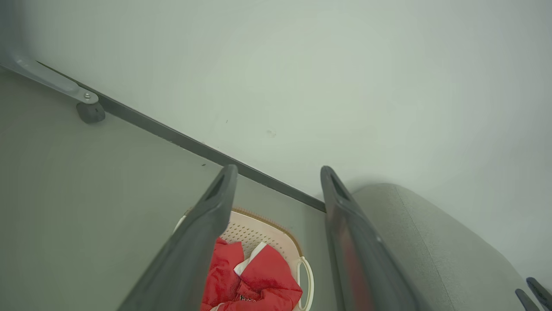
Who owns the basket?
The photo can't tell me that.

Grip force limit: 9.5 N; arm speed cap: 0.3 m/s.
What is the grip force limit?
9.5 N

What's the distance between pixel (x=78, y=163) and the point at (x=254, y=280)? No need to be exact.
Approximately 478 mm.

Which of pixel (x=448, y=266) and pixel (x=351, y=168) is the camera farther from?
Pixel (x=351, y=168).

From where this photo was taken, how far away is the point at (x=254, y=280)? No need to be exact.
Approximately 442 mm.

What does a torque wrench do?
It tightens a fastener to a chosen torque.

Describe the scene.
Two dark gripper fingers point toward a pale wall with a dark strip along its base. Below them, a light basket with holes in its side holds red and white fabric. A rounded grey surface is on the right, and part of a grey leg with a caster is at the upper left.

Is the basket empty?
No, it isn't.

